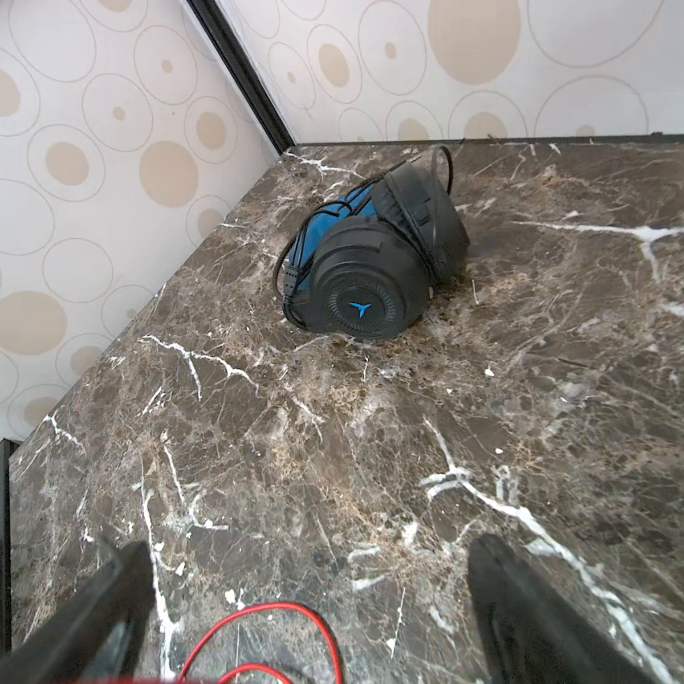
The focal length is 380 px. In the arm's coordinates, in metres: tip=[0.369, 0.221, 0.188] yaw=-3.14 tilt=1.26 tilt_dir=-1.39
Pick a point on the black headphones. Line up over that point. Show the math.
Black headphones: pixel (372, 266)
Going straight down, the gripper lands at: (465, 642)
Error right in the picture ~ 0.005 m (measured in the arm's xy plane; from this camera angle, the point appears left of the landing spot)
Error up in the picture ~ 0.204 m
Picture right, in the arm's axes = (cos(yaw), sin(yaw)) = (cos(-3.14), sin(-3.14)) = (-1.000, -0.002)
Picture up, in the arm's axes = (-sin(yaw), cos(yaw)) = (0.002, -1.000)
Move = error right * picture right + error up * picture up = 0.005 * (-1.000, -0.002) + 0.204 * (0.002, -1.000) = (-0.005, -0.204) m
Target = tip + move = (0.369, 0.221) + (-0.005, -0.204) = (0.364, 0.017) m
Length of the move = sqrt((-0.005)**2 + (-0.204)**2) = 0.204 m
Lined up already (within 0.02 m)? 0.204 >= 0.02, so no
